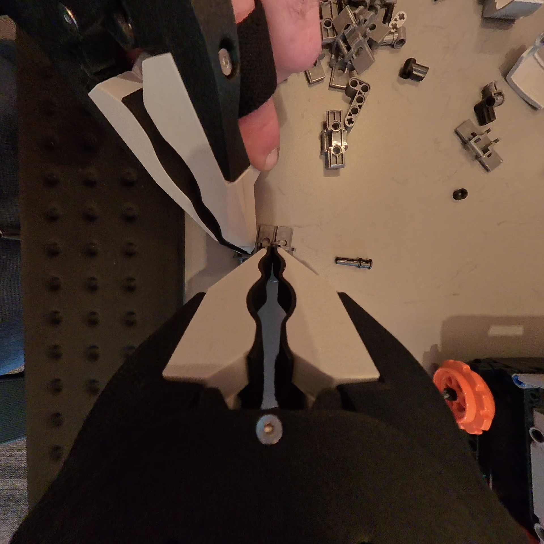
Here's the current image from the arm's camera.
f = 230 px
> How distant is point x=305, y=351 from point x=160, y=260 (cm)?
They're about 11.5 centimetres apart.
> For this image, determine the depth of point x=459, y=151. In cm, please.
Somewhere near 16.2 centimetres.
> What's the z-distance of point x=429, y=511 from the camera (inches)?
Somewhere near 1.5 inches.
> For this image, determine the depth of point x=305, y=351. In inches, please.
Its depth is about 2.8 inches.
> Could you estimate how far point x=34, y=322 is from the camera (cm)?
Close to 14.3 centimetres.
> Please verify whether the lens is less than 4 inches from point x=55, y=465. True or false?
false
